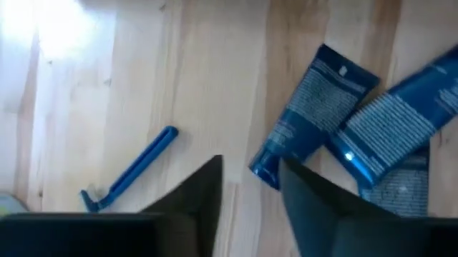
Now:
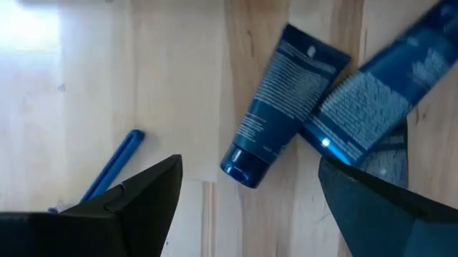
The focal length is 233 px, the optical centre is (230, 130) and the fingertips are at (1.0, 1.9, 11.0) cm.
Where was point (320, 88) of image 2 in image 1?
[349, 104]
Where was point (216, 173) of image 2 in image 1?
[241, 174]
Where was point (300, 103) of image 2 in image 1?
[329, 117]
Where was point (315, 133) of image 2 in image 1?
[340, 146]
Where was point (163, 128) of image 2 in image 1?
[196, 127]
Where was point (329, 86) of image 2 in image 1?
[357, 103]
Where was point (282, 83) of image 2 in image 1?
[314, 96]
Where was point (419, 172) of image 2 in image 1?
[440, 193]
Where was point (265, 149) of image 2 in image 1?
[293, 155]
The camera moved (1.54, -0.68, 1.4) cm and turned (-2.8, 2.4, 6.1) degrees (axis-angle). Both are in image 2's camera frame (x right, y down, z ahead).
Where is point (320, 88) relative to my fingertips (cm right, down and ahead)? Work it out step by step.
Match in image 1: (349, 104)
Lens distortion: small
Without the rotation = (349, 104) rotated by (2.8, -2.4, -6.1) degrees = (334, 81)
Parallax in x = 334 − 320 = 14 px
Pixels from centre = 334 − 230 = 104 px
Depth = (focal length × move right − pixels from centre × move ahead) ÷ parallax = (233 × 1.54 − 104 × 1.4) ÷ 14 = (358.82 − 145.6) ÷ 14 = 213.22 ÷ 14 = 15.2 cm
Right of the camera = (x − centre x) × depth ÷ focal length = (320 − 230) × 15.2 ÷ 233 = 5.9 cm
Down from the camera = (y − centre y) × depth ÷ focal length = (88 − 130) × 15.2 ÷ 233 = -2.7 cm
From the fingertips = (right, down, depth) − fingertips = (5.9, -2.7, 15.2) − (1.0, 1.9, 11.0) = (4.9, -4.6, 4.2) cm
If I closed now, would that point be between the fingertips? no
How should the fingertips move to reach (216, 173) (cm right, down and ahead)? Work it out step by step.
Match in image 1: (241, 174)
Lens distortion: small
Without the rotation = (241, 174) rotated by (2.8, -2.4, -6.1) degrees = (235, 161)
Parallax in x = 235 − 216 = 19 px
Pixels from centre = 235 − 230 = 5 px
Depth = (focal length × move right − pixels from centre × move ahead) ÷ parallax = (233 × 1.54 − 5 × 1.4) ÷ 19 = (358.82 − 7) ÷ 19 = 351.82 ÷ 19 = 18.5 cm
Right of the camera = (x − centre x) × depth ÷ focal length = (216 − 230) × 18.5 ÷ 233 = -1.1 cm
Down from the camera = (y − centre y) × depth ÷ focal length = (173 − 130) × 18.5 ÷ 233 = 3.4 cm
From the fingertips = (right, down, depth) − fingertips = (-1.1, 3.4, 18.5) − (1.0, 1.9, 11.0) = (-2.1, 1.5, 7.5) cm
If I closed now, would that point be between the fingertips? no
